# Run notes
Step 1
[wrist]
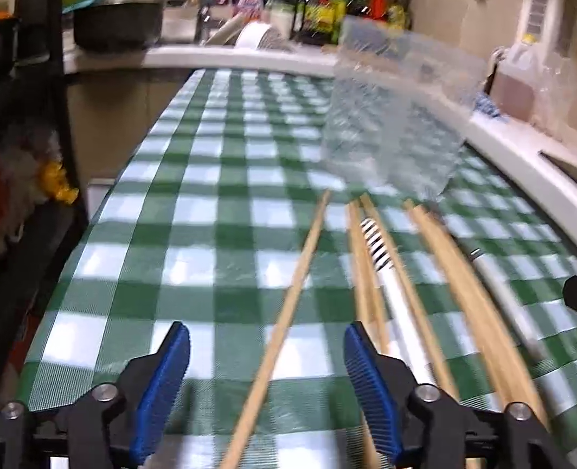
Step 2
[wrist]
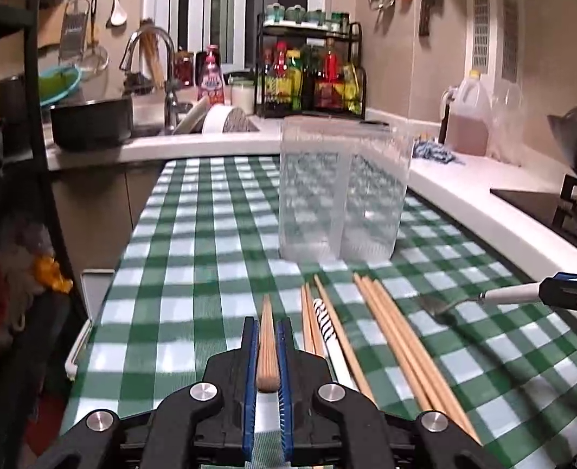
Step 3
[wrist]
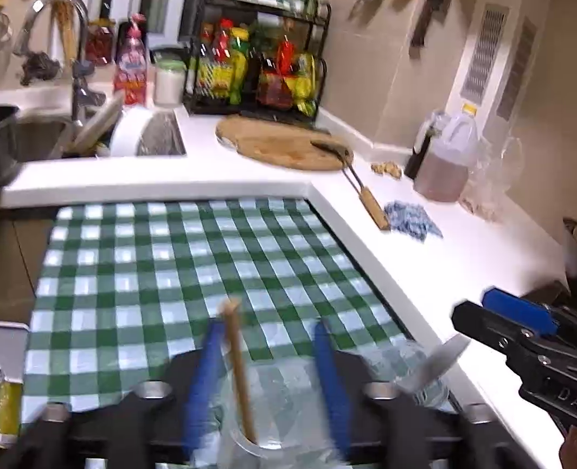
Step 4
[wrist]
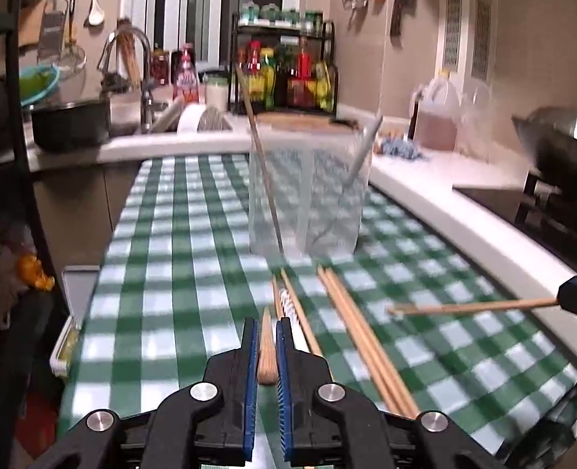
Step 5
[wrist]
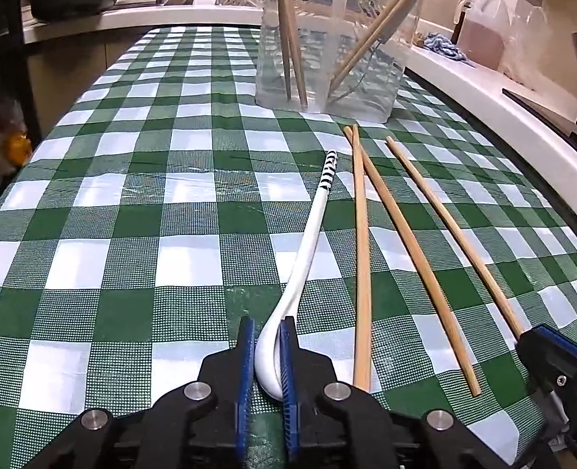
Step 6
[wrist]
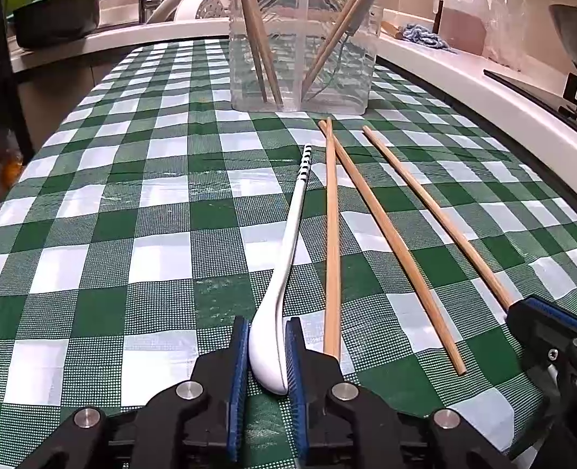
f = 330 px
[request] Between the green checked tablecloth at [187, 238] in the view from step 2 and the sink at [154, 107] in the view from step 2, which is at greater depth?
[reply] sink
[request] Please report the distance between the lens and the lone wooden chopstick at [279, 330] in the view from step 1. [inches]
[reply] 6.6
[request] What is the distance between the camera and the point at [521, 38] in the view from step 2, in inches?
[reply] 29.2
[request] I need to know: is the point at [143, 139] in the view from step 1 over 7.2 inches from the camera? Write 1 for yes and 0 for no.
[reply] 1
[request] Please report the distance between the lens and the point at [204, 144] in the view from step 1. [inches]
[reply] 13.3
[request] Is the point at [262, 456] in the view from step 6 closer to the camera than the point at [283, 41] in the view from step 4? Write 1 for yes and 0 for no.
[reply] 1
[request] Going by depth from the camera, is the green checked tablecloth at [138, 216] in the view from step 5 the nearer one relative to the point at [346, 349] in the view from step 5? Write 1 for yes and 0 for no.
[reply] 0
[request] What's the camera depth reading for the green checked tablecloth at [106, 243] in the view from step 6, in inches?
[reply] 6.3
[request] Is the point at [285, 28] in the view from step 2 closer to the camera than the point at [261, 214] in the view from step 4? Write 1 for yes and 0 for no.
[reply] 0
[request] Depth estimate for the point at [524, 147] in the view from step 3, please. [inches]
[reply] 29.1
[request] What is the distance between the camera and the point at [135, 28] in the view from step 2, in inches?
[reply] 40.7
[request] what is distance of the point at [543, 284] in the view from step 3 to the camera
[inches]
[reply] 22.2
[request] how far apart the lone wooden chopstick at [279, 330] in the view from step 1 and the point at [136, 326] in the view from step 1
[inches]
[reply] 2.9
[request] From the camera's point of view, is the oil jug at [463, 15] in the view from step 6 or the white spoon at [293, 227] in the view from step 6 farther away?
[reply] oil jug
